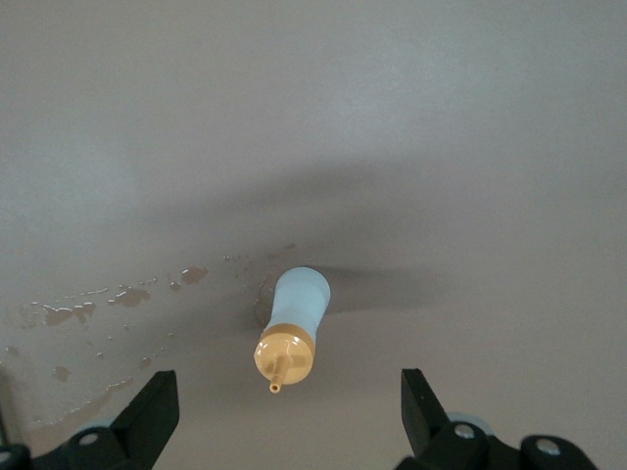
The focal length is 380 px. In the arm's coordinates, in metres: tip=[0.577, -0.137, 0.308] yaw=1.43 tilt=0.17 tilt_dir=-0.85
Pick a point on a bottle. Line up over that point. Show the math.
Bottle: pixel (286, 348)
Going straight down, the gripper lands at: (332, 222)
Gap right in the image ≈ -0.032 m
Gap up in the image ≈ -0.079 m
Image right, in the arm's axes = (cos(yaw), sin(yaw)) = (cos(1.43), sin(1.43)) = (0.140, 0.990)
Image up, in the arm's axes = (-sin(yaw), cos(yaw)) = (-0.990, 0.140)
Move = gap right × image right + gap up × image up = -0.032 × (0.140, 0.990) + (-0.079) × (-0.990, 0.140) = (0.074, -0.043) m
New position = tip + move = (0.577, -0.137) + (0.074, -0.043) = (0.651, -0.180) m
Length of the move = √(0.074² + (-0.043)²) = 0.086 m
Lined up before the move (within 0.02 m)? 0.086 ≥ 0.02, so no
